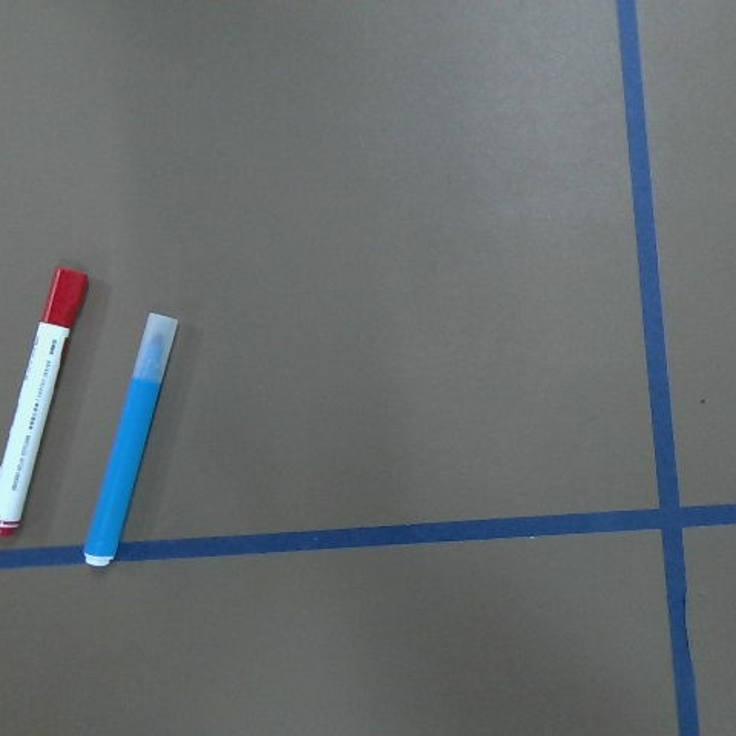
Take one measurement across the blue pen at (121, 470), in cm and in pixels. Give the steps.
True span ≈ 13.2 cm
Edges: (96, 564), (164, 316)
Span in pixels = √((164 - 96)² + (564 - 316)²) = 257 px
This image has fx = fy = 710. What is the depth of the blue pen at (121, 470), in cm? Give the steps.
Depth = focal length · true span / span in pixels = 710 · 13.2 / 257 = 36.5 cm
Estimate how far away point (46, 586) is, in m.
0.38
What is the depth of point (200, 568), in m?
0.37
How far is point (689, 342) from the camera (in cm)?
36.2
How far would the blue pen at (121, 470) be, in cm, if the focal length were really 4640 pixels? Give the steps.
Depth = focal length · true span / span in pixels = 4640 · 13.2 / 257 = 238.3 cm
